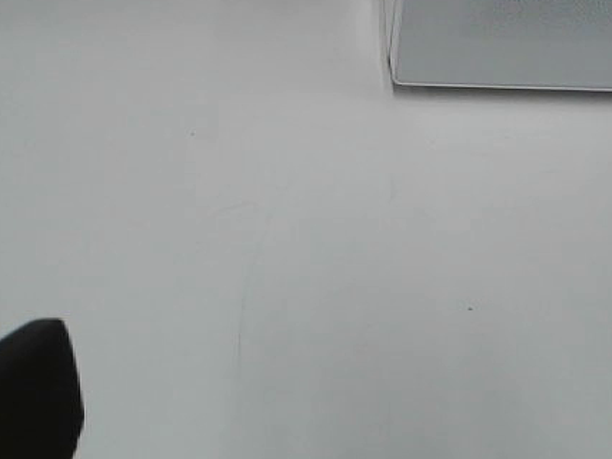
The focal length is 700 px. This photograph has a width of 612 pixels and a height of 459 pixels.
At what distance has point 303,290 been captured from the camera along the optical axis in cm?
42.1

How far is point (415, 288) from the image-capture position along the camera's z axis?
1.381ft

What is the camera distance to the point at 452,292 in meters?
0.42

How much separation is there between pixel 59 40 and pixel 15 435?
20.71 inches

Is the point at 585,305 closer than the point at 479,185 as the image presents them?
Yes

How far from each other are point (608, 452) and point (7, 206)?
382 millimetres

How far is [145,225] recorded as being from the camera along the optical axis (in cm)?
45.4

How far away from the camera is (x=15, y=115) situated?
52.0 centimetres

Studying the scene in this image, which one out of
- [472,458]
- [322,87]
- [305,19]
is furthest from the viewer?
[305,19]

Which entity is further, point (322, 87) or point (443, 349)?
point (322, 87)

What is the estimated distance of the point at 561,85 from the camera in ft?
1.70

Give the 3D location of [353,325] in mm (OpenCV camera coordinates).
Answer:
(28, 55, 406)

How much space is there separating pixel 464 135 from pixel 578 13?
112mm

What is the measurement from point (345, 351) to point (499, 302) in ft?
0.32

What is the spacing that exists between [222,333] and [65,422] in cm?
28.5

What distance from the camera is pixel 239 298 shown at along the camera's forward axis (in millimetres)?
418

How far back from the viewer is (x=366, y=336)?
0.40 m

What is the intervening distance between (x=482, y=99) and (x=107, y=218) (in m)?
0.28

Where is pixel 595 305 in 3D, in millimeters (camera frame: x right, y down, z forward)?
(172, 45, 412)

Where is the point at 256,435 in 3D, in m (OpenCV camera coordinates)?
(-0.025, 0.105, 0.366)

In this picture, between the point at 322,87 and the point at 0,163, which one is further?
the point at 322,87

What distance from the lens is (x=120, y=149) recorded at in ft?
1.63

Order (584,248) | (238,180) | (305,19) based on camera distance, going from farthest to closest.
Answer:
(305,19) > (238,180) > (584,248)
